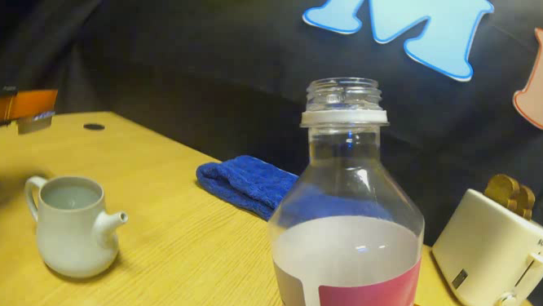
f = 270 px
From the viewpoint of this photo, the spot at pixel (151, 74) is 57.9 centimeters away.
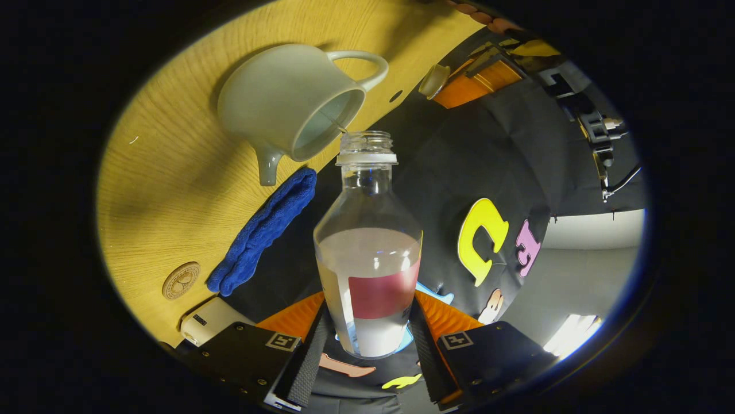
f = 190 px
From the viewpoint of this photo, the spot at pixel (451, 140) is 53.3 centimeters away.
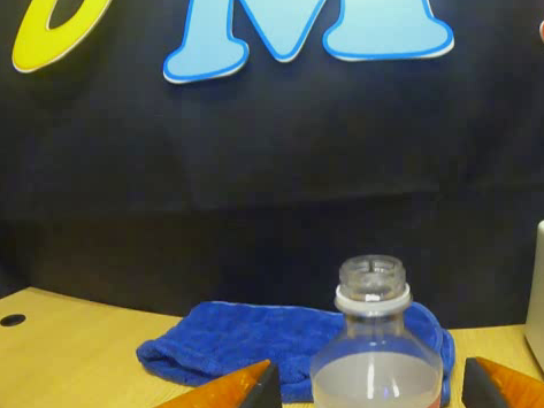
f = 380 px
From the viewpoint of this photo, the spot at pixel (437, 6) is 34.1 centimeters away.
